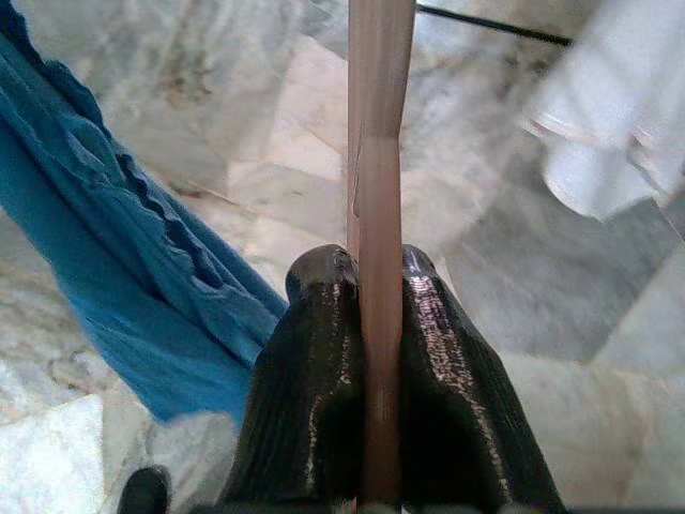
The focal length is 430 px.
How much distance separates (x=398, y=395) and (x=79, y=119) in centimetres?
17.9

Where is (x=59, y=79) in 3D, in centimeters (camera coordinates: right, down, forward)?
(-11.4, -6.9, 17.3)

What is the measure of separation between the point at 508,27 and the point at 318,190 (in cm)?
64.8

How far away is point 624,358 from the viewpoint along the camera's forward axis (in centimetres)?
75.3

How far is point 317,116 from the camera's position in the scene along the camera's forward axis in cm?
96.1

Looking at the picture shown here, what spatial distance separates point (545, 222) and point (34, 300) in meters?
0.99

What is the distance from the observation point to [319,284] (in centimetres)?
7.0

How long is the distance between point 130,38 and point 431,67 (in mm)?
753

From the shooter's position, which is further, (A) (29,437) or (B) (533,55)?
(B) (533,55)

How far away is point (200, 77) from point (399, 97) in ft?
3.54

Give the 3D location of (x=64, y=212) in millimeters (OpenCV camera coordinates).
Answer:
(-122, -17, 189)

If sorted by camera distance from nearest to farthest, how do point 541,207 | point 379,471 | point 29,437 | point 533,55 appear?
point 379,471 → point 29,437 → point 541,207 → point 533,55

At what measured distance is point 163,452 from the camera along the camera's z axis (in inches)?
27.16

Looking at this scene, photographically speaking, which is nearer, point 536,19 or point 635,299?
point 635,299

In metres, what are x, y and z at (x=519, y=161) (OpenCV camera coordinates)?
(0.369, -0.187, 0.903)

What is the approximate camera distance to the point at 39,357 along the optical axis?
0.76 metres

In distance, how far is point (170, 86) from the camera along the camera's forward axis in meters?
1.01

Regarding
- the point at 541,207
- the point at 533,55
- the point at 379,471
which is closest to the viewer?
the point at 379,471

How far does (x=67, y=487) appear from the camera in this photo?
2.210 ft

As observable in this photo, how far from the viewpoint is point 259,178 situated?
89.9cm

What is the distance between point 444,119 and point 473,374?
3.159 ft

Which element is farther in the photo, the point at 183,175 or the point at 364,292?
the point at 183,175

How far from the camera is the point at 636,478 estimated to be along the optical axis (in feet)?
2.24
